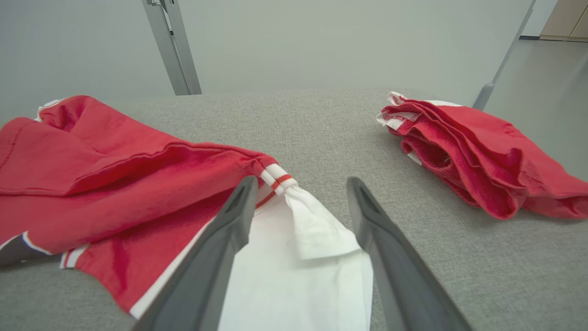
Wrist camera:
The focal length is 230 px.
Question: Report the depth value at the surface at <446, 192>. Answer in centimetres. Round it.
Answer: About 20 cm from the camera.

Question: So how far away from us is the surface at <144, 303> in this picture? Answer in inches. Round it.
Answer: Somewhere near 5 in.

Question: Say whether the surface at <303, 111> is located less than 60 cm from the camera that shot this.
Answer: Yes.

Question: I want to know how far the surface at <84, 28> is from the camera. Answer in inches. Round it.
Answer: I'd say 20 in.

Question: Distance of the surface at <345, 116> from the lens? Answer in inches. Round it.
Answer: About 12 in from the camera.

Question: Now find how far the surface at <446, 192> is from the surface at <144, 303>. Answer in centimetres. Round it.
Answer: About 24 cm.

